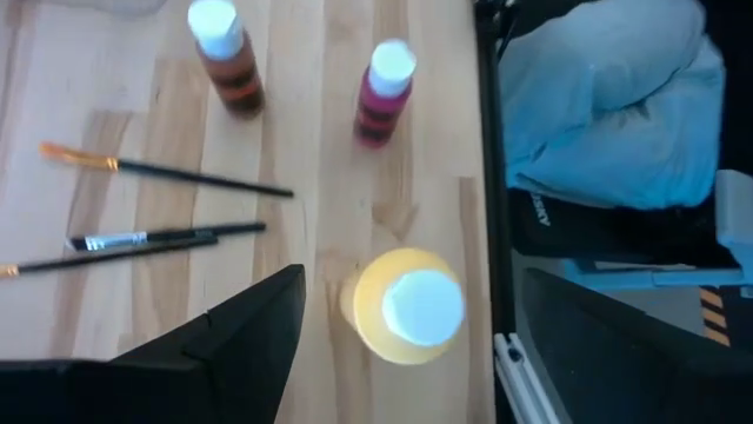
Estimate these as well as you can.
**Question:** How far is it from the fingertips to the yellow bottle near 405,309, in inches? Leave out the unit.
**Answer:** 1.0

